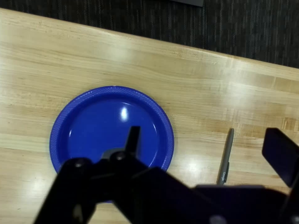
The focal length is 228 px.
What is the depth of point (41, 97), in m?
0.406
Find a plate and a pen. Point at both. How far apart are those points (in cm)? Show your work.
Plate: pixel (96, 124), depth ≈ 42.8 cm
Pen: pixel (226, 157), depth ≈ 47.6 cm
Gap across the image ≈ 26.7 cm
Depth gap = 47.6 − 42.8 = 4.8 cm
Total distance = √(gap across the image² + depth gap²) = √(26.7² + 4.8²) = 27.1 cm
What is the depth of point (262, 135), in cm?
48.6
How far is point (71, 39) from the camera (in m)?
0.397
